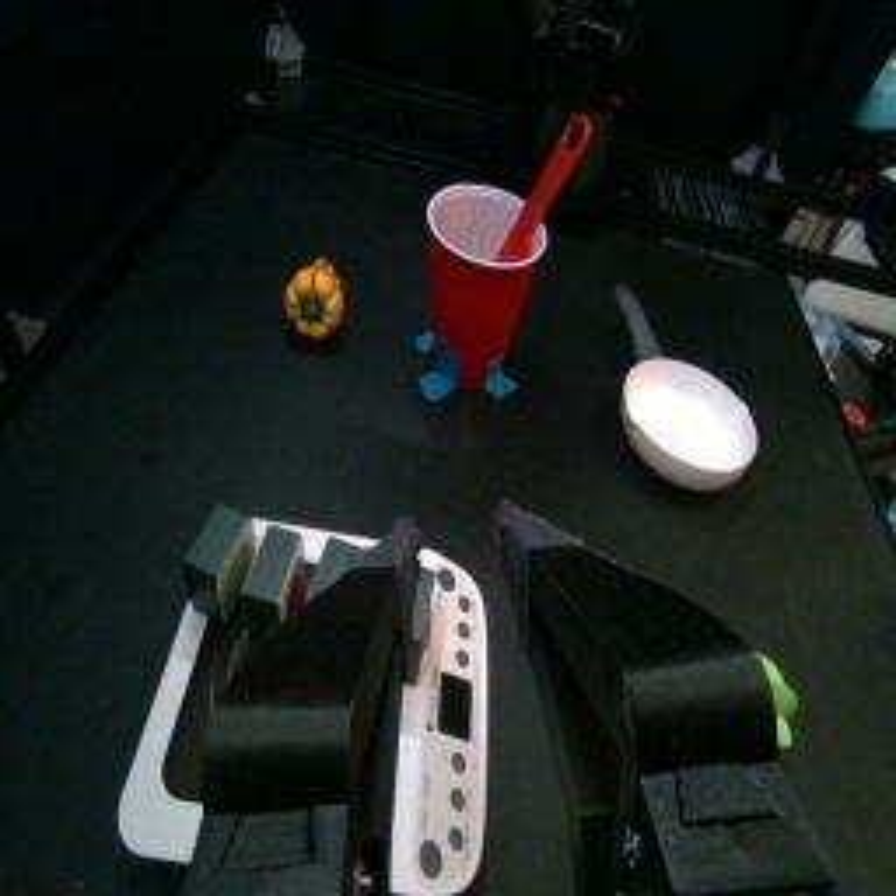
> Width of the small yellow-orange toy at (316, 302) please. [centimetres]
Best guess: 5.3 centimetres.
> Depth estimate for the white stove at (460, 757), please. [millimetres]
Around 300 millimetres.
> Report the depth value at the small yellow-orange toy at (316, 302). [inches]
I'd say 19.5 inches.
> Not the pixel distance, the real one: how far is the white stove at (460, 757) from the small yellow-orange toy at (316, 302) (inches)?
12.8 inches or so.
